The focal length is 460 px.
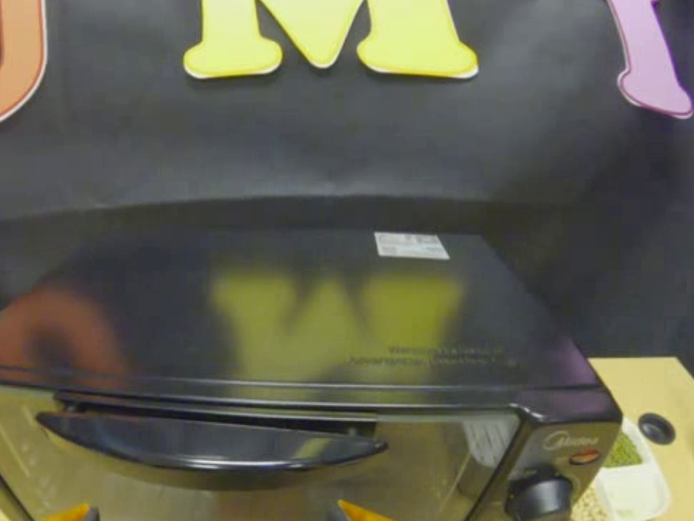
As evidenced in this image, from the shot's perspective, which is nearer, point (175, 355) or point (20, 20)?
point (175, 355)

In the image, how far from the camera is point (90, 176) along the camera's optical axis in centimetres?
49.9

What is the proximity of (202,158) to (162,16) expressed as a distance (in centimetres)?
22.6

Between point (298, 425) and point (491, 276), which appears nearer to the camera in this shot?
point (298, 425)

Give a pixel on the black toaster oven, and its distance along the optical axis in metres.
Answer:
(278, 414), 0.152 metres

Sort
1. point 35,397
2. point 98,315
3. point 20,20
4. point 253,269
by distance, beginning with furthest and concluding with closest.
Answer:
1. point 20,20
2. point 253,269
3. point 98,315
4. point 35,397

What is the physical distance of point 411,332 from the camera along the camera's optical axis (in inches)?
8.25

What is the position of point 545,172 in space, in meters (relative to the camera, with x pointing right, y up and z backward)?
(0.269, 0.140, -0.558)

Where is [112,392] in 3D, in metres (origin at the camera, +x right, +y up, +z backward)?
(-0.087, -0.056, -0.150)

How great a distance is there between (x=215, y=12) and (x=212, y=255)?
0.390 metres

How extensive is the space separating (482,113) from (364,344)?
45.3 cm

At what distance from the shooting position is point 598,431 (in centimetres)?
16.0

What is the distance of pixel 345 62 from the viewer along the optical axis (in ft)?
1.661

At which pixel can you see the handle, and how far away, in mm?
(206, 447), 137 mm

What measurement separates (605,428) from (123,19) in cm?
63.6

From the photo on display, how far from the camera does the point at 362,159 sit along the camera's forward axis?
1.754ft

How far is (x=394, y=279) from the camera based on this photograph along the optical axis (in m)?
0.272

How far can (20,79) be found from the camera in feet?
1.469

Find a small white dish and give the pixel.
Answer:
(636, 485)

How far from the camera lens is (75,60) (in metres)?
0.457
